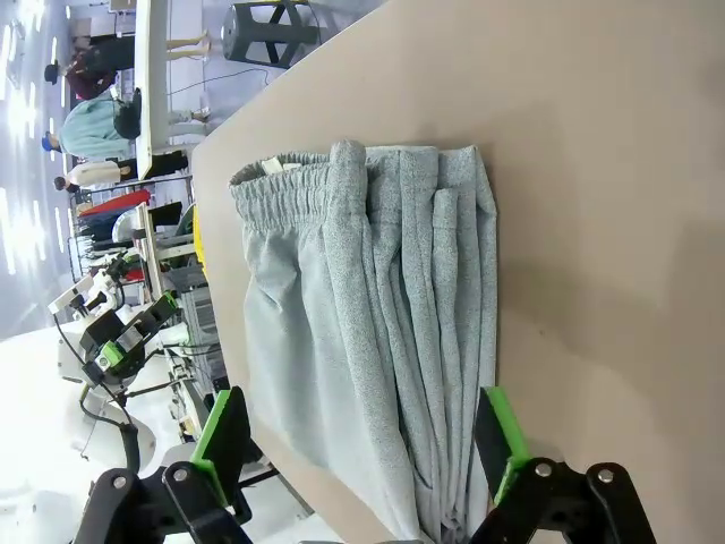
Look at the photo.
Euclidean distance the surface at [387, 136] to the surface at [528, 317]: 5.6 inches
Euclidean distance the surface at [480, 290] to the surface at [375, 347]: 2.4 inches
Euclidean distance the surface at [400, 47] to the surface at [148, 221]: 81.8 inches
